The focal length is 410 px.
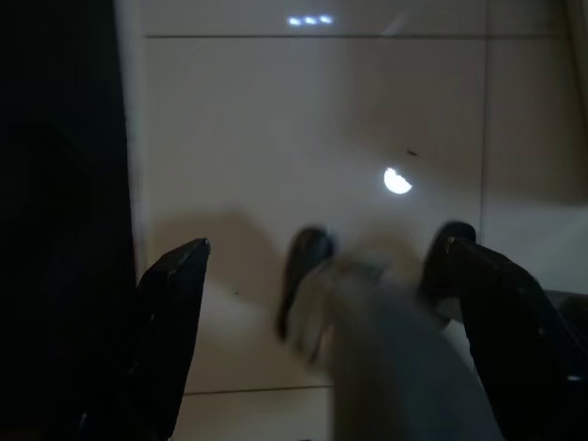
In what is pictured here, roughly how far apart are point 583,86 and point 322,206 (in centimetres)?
45.0

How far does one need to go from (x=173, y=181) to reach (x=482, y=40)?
1.765 ft

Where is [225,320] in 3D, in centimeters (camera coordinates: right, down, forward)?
(-11.0, 16.1, 65.4)

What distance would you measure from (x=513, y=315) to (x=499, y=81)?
0.673m

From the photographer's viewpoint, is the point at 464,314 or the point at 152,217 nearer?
the point at 464,314

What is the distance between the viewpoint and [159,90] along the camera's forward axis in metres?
0.609

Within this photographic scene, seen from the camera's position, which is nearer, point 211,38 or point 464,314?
point 464,314

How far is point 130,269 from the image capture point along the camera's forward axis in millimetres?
640

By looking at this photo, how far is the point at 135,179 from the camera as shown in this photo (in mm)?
621

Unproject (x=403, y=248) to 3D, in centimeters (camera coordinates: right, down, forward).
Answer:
(17.9, 4.6, 65.4)

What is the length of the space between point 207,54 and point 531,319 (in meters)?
0.624

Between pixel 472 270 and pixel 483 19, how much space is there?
2.202 ft

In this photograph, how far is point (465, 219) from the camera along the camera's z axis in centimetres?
65.8

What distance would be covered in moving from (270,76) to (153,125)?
194 mm

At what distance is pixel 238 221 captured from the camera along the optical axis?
0.637 m

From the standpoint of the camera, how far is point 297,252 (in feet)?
2.093

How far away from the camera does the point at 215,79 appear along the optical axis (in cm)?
61.2

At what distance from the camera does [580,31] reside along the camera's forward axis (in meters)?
0.577

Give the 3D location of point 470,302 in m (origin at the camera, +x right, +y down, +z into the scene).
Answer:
(0.044, 0.020, 0.099)

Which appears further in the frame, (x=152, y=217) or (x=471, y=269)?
(x=152, y=217)

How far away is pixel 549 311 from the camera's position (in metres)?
0.074
